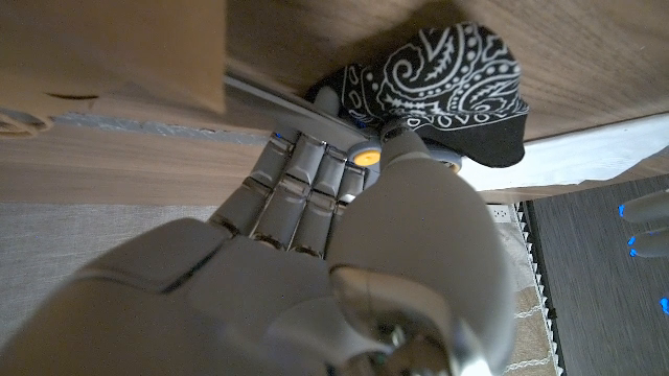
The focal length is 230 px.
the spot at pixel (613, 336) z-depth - 1.2 m
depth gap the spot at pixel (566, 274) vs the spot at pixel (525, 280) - 0.7 m
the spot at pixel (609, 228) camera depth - 1.2 m
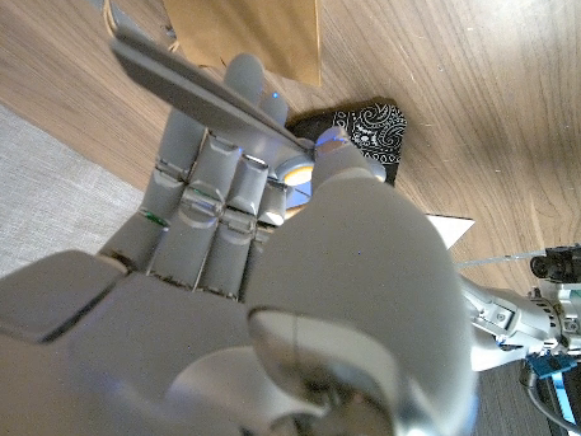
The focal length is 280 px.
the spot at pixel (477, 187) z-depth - 0.4 m
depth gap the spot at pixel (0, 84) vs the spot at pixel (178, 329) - 0.3 m
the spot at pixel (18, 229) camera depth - 0.4 m
